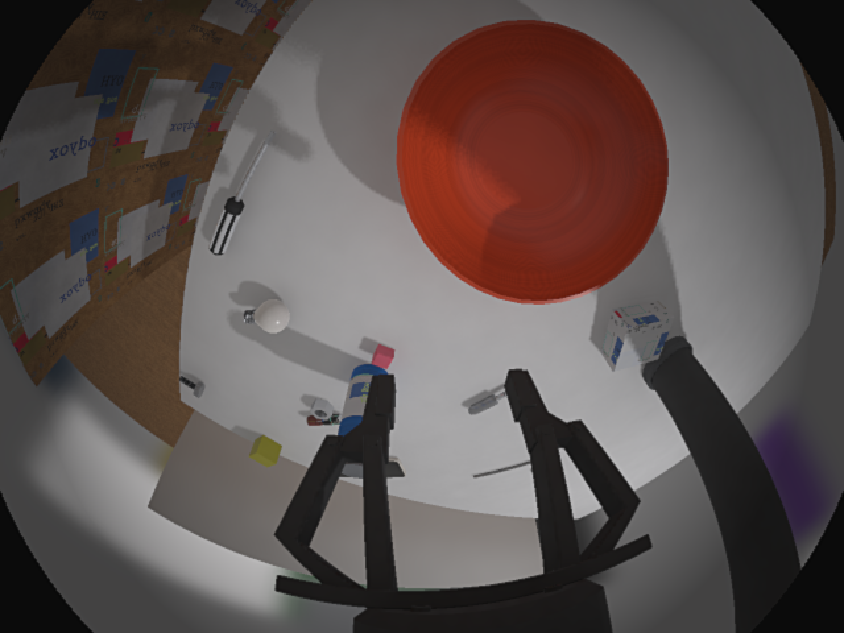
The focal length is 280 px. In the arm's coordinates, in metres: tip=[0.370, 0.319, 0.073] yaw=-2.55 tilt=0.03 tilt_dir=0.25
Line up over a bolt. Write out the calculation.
Bolt: pixel (191, 384)
Going straight down, the gripper lands at: (438, 269)
Gap right in the picture ≈ -0.353 m
Gap up in the picture ≈ -0.158 m
Picture right, in the arm's axes = (cos(yaw), sin(yaw)) = (cos(-2.55), sin(-2.55)) = (-0.830, -0.558)
Picture up, in the arm's axes = (-sin(yaw), cos(yaw)) = (0.558, -0.830)
Move = gap right * picture right + gap up * picture up = -0.353 * (-0.830, -0.558) + (-0.158) * (0.558, -0.830) = (0.205, 0.328) m
Target = tip + move = (0.370, 0.319) + (0.205, 0.328) = (0.575, 0.647) m
Length of the move = sqrt(0.205^2 + 0.328^2) = 0.387 m
Lined up to begin with (within 0.02 m)? 0.387 >= 0.02, so no
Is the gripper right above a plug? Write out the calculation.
Plug: pixel (485, 404)
Going straight down, the gripper lands at: (438, 269)
Gap right in the picture ≈ 0.060 m
Gap up in the picture ≈ -0.164 m
Picture right, in the arm's axes = (cos(yaw), sin(yaw)) = (cos(-2.55), sin(-2.55)) = (-0.830, -0.558)
Picture up, in the arm's axes = (-sin(yaw), cos(yaw)) = (0.558, -0.830)
Move = gap right * picture right + gap up * picture up = 0.060 * (-0.830, -0.558) + (-0.164) * (0.558, -0.830) = (-0.141, 0.103) m
Target = tip + move = (0.370, 0.319) + (-0.141, 0.103) = (0.229, 0.422) m
Length of the move = sqrt((-0.141)^2 + 0.103^2) = 0.175 m
Lined up (within 0.02 m)? 0.175 >= 0.02, so no
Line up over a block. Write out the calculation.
Block: pixel (383, 356)
Going straight down, the gripper lands at: (438, 269)
Gap right in the picture ≈ -0.052 m
Gap up in the picture ≈ -0.084 m
Picture right, in the arm's axes = (cos(yaw), sin(yaw)) = (cos(-2.55), sin(-2.55)) = (-0.830, -0.558)
Picture up, in the arm's axes = (-sin(yaw), cos(yaw)) = (0.558, -0.830)
Move = gap right * picture right + gap up * picture up = -0.052 * (-0.830, -0.558) + (-0.084) * (0.558, -0.830) = (-0.004, 0.099) m
Target = tip + move = (0.370, 0.319) + (-0.004, 0.099) = (0.366, 0.418) m
Length of the move = sqrt((-0.004)^2 + 0.099^2) = 0.099 m
Lined up to begin with (within 0.02 m)? 0.099 >= 0.02, so no
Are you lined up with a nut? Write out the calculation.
Nut: pixel (322, 405)
Going straight down, the gripper lands at: (438, 269)
Gap right in the picture ≈ -0.138 m
Gap up in the picture ≈ -0.173 m
Picture right, in the arm's axes = (cos(yaw), sin(yaw)) = (cos(-2.55), sin(-2.55)) = (-0.830, -0.558)
Picture up, in the arm's axes = (-sin(yaw), cos(yaw)) = (0.558, -0.830)
Move = gap right * picture right + gap up * picture up = -0.138 * (-0.830, -0.558) + (-0.173) * (0.558, -0.830) = (0.018, 0.221) m
Target = tip + move = (0.370, 0.319) + (0.018, 0.221) = (0.388, 0.540) m
Length of the move = sqrt(0.018^2 + 0.221^2) = 0.222 m
Lined up (within 0.02 m)? 0.222 >= 0.02, so no
